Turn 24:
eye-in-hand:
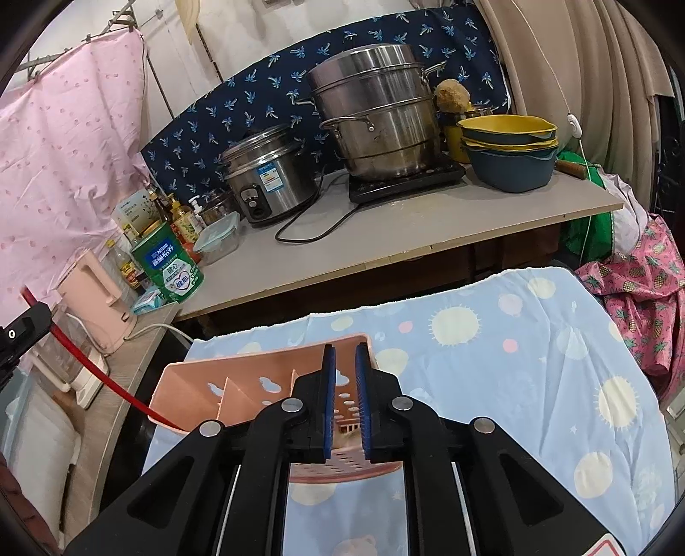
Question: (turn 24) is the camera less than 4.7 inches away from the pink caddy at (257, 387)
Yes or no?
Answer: no

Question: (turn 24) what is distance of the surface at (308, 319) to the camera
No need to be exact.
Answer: approx. 16 inches

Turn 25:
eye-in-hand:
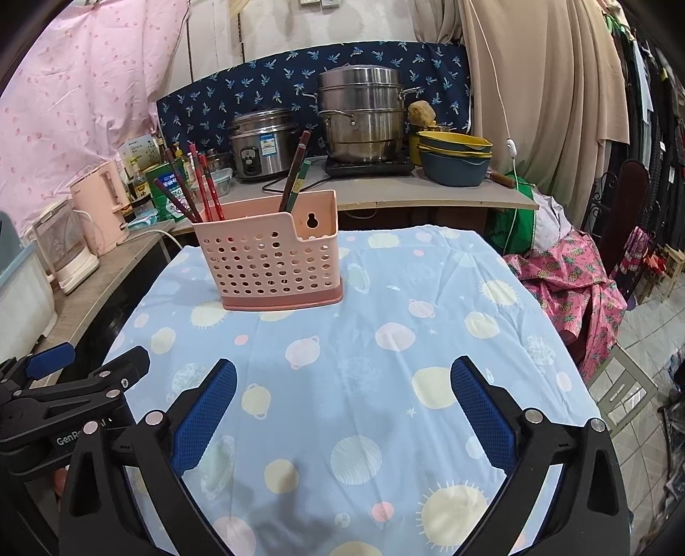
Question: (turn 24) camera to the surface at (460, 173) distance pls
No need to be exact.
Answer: approx. 21 inches

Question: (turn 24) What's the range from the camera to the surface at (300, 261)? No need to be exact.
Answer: approx. 20 inches

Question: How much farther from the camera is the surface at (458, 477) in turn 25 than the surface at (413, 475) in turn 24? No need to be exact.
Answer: 5 inches

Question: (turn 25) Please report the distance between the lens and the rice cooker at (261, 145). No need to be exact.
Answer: approx. 30 inches

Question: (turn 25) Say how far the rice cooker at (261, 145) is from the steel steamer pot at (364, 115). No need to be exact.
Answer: approx. 14 inches

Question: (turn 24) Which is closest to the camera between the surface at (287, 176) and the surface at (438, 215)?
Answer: the surface at (438, 215)

